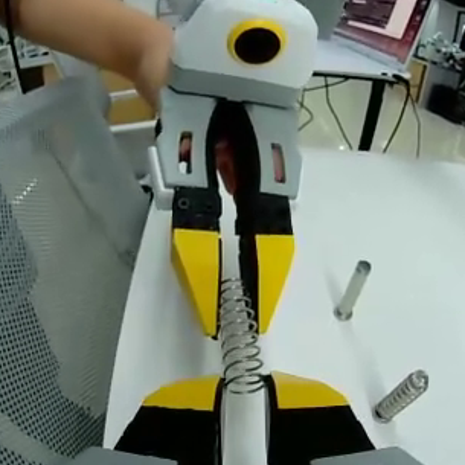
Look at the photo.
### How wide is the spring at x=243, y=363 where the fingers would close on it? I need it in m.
Probably around 0.016 m.

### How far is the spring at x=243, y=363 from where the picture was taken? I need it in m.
That's 0.126 m.

